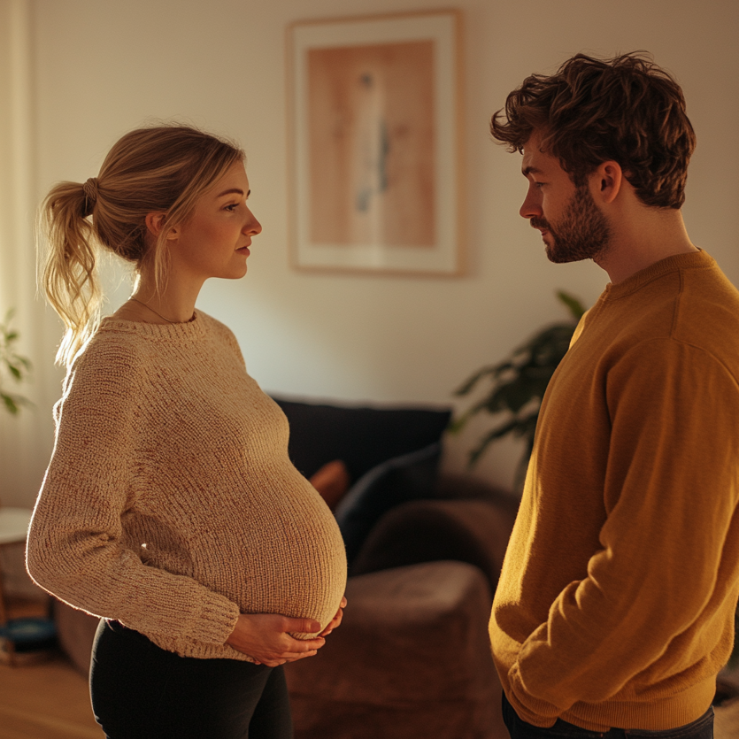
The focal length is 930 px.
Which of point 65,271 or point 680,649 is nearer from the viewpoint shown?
point 680,649

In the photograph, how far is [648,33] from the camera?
278cm

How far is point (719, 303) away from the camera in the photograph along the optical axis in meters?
1.04

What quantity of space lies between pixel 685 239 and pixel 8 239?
3387 millimetres

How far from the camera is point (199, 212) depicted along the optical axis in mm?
1409

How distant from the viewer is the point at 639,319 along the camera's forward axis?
3.40 ft

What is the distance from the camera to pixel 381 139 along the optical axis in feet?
10.6

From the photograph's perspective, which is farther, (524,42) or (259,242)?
(259,242)

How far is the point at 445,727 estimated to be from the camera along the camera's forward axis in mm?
2365

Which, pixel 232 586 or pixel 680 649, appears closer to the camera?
pixel 680 649

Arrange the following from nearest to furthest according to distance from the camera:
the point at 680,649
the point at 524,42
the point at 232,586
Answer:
the point at 680,649, the point at 232,586, the point at 524,42

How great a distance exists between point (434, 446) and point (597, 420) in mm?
2014

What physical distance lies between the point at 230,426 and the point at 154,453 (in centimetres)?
12

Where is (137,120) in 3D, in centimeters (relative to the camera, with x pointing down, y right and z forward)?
(-99, -92, 371)

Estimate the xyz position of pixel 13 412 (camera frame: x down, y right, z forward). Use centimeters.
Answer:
(17, -139, 369)

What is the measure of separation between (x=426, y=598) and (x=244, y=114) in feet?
6.53

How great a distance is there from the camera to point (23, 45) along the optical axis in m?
3.88

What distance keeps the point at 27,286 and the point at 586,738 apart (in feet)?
11.3

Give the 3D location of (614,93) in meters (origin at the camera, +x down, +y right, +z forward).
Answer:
(-0.33, 0.29, 1.10)

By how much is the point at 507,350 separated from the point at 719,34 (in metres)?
1.17

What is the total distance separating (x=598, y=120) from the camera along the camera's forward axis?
1096 millimetres

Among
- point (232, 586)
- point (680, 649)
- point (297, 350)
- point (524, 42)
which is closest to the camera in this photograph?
point (680, 649)

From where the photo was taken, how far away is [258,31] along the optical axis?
135 inches
